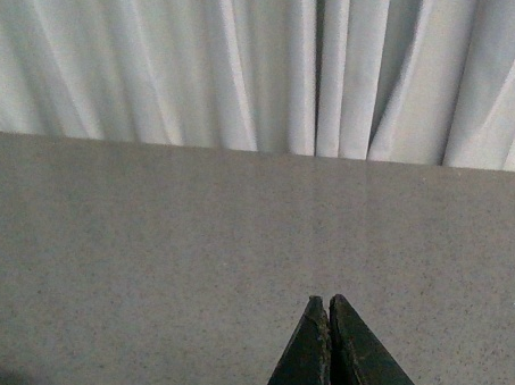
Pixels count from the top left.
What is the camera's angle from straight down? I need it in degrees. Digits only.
58
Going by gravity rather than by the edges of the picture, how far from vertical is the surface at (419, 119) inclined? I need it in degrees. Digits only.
6
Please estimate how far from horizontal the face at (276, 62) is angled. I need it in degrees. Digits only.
88
